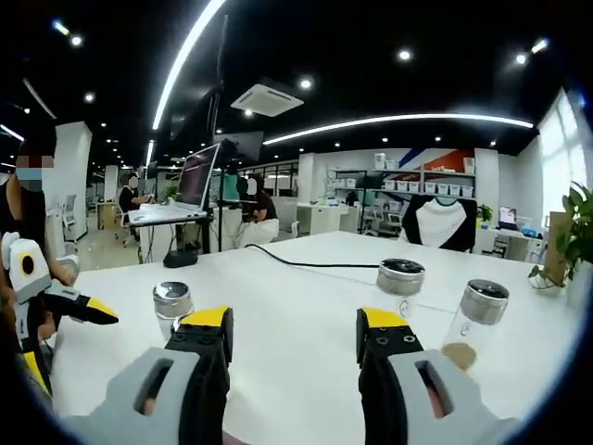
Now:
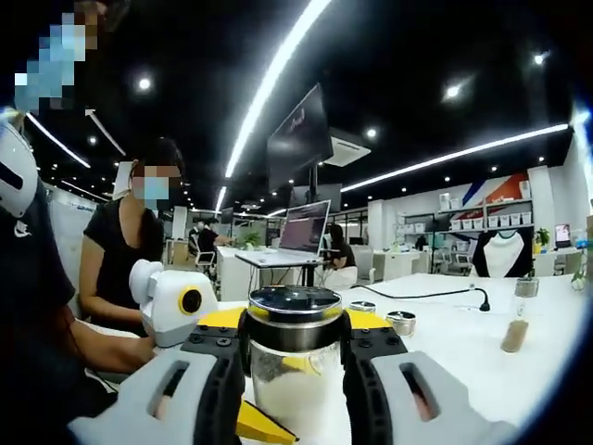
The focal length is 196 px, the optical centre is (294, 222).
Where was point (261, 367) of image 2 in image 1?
moved
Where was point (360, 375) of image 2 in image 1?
on the gripper
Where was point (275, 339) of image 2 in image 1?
moved
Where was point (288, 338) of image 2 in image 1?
moved
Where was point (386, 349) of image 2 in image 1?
on the gripper
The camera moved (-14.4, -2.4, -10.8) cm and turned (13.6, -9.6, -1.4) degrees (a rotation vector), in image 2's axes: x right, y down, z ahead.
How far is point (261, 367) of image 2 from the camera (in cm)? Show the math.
Match in image 1: it moved, so can't triangulate
Depth by eye ≈ 8.3 cm
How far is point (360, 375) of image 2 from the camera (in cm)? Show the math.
Match in image 1: it moves with the camera, so can't triangulate
Depth by eye ≈ 4.9 cm
